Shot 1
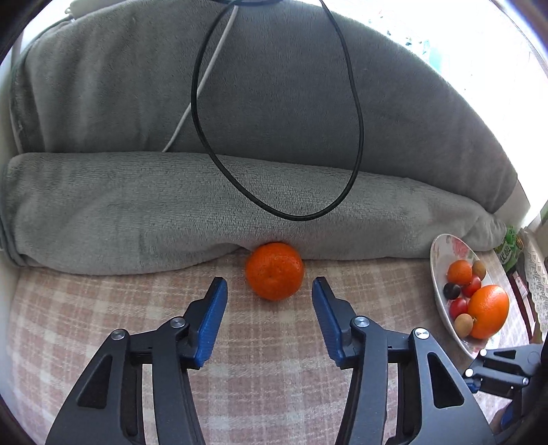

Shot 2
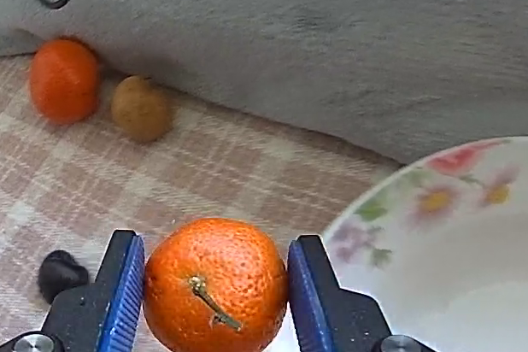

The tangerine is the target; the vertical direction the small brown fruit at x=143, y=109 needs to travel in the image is down.
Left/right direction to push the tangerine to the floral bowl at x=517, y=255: right.
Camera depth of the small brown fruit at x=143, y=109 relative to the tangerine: farther.
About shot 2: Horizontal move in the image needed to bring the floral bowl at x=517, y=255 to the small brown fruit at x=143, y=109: left.
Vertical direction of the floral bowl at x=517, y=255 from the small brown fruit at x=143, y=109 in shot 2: down
